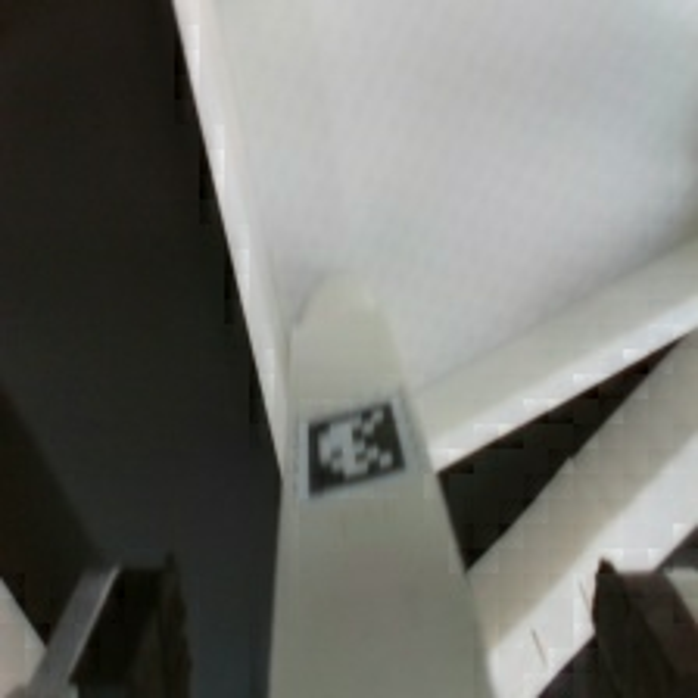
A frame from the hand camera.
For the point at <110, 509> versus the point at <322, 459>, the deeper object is the point at <110, 509>.
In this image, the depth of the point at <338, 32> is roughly 16 cm.
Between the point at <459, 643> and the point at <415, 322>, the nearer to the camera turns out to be the point at <459, 643>.
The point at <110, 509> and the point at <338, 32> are 13 cm apart.
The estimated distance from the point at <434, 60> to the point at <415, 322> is 5 cm.
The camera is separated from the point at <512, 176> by 18 cm.
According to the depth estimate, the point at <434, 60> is 17 cm from the camera.
